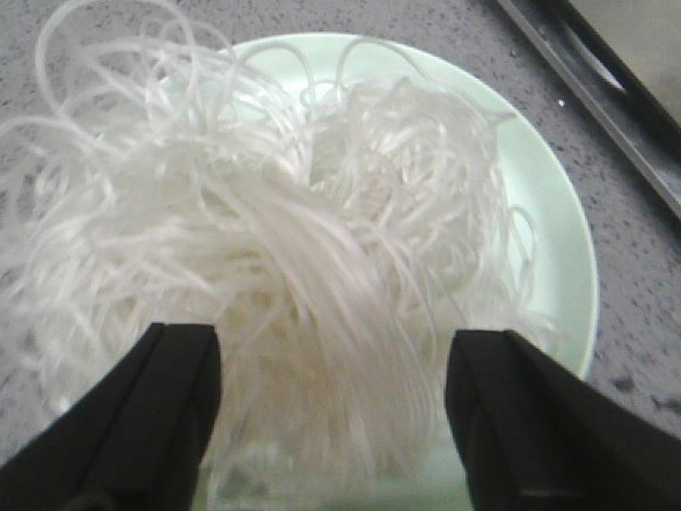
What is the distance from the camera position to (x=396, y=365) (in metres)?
0.146

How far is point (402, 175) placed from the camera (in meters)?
0.181

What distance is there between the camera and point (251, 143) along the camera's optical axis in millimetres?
187

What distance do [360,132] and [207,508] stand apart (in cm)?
12.0

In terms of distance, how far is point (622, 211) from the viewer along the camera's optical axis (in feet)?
0.730

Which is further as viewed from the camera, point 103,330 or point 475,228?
point 475,228

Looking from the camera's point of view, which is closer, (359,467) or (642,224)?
(359,467)

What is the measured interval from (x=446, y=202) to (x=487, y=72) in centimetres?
10.1

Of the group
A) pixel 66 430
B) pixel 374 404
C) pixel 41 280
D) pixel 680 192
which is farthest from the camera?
pixel 680 192

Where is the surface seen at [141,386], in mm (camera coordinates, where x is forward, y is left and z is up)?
(92, 32, -21)

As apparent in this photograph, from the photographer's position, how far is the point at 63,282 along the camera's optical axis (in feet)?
0.556

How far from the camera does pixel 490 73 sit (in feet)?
0.818

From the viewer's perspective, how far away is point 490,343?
0.106m

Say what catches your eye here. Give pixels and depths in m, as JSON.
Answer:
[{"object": "vermicelli", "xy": [268, 248], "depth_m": 0.145}]

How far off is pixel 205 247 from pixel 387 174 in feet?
0.200

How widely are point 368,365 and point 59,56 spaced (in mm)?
207

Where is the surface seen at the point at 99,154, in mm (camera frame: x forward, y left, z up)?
(198, 84, 35)

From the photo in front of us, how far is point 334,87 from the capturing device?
0.226 metres
